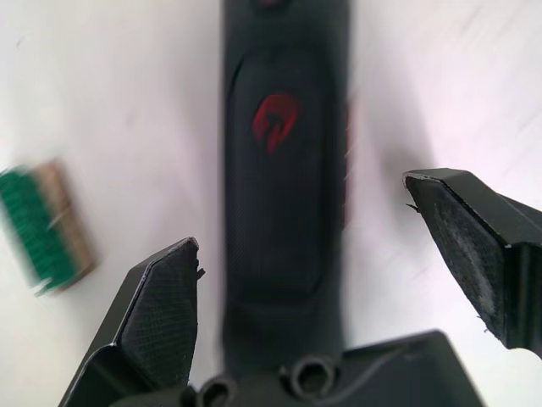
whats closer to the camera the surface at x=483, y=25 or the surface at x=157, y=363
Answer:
The surface at x=157, y=363
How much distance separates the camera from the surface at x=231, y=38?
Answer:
9.2 cm
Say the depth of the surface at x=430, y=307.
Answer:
10.2 cm
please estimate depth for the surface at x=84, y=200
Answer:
11.4 cm
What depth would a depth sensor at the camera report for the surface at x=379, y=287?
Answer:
10.4 cm
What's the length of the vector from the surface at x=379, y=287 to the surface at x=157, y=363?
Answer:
6.8 cm
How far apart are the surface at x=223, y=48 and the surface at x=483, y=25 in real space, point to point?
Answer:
7.8 cm
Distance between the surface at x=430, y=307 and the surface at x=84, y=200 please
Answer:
11.9 cm
